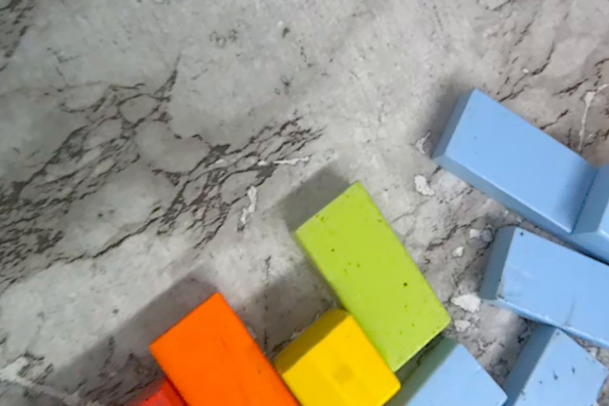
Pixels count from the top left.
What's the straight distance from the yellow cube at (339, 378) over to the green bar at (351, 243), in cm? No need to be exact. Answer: About 4 centimetres
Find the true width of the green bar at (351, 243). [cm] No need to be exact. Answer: About 3 centimetres
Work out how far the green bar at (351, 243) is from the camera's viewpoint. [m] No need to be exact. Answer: About 0.21 metres
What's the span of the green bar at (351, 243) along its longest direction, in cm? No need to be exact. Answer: About 6 centimetres
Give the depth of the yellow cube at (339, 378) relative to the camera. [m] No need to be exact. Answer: About 0.19 metres
